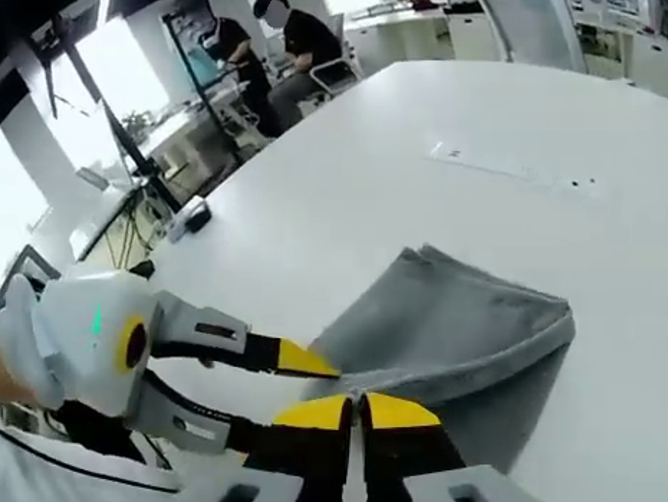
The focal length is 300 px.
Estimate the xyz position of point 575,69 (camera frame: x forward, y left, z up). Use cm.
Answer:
(62.6, -78.6, 61.2)

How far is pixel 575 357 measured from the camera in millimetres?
192

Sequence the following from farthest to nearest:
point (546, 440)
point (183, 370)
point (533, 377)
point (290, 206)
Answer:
point (290, 206), point (183, 370), point (533, 377), point (546, 440)

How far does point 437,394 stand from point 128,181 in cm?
80.0

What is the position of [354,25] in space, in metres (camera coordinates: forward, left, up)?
(2.858, -0.206, 2.662)

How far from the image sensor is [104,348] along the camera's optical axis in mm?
94

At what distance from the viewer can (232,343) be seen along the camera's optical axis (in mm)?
178

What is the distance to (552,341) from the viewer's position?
0.184 meters

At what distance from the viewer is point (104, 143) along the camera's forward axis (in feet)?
1.874

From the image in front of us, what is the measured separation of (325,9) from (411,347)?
5.409 metres

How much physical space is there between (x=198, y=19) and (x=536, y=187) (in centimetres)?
192.1

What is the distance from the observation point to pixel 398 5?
4155mm

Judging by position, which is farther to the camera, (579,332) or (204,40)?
(204,40)

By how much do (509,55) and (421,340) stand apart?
1312 mm

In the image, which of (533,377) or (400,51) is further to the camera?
(400,51)

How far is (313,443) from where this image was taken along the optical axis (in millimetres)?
71

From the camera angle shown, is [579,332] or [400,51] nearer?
[579,332]

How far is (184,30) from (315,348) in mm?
2030

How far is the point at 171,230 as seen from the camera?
57.8 centimetres

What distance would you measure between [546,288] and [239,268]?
0.404 m

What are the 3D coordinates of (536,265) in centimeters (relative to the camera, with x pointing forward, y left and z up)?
(26.9, -21.2, -1.4)

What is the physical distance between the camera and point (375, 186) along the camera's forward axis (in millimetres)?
457

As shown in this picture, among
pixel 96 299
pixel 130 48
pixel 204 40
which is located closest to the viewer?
pixel 96 299
